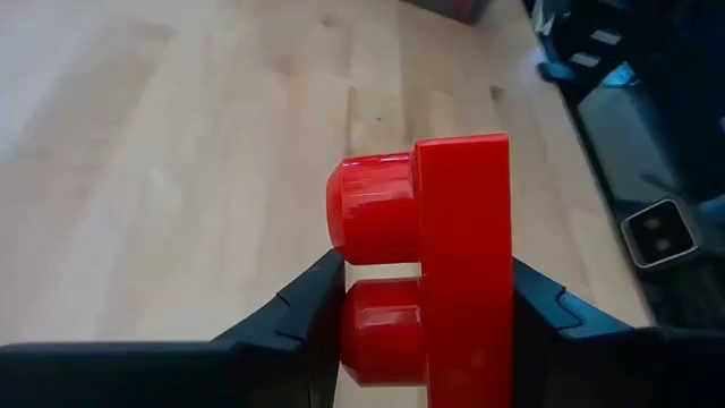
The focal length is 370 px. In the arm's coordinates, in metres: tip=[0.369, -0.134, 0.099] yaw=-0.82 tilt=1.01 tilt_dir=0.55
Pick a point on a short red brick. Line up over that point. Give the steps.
Short red brick: at (436, 272)
Where the gripper would land: (399, 272)
Offset right in the picture ≈ -0.007 m (measured parallel to the ground, though from here the point appears right of the landing spot)
Offset up in the picture ≈ -0.016 m
Picture right, in the arm's axes = (cos(yaw), sin(yaw)) = (cos(-0.82), sin(-0.82)) = (0.682, -0.731)
Picture up, in the arm's axes = (-sin(yaw), cos(yaw)) = (0.731, 0.682)
Move = offset right × picture right + offset up × picture up = -0.007 × (0.682, -0.731) + (-0.016) × (0.731, 0.682) = (-0.016, -0.006) m
Goal = tip + move = (0.369, -0.134) + (-0.016, -0.006) = (0.353, -0.140) m
Length of the move = √((-0.016)² + (-0.006)²) = 0.017 m
Lined up to begin with (within 0.02 m)? 0.017 < 0.02, so yes
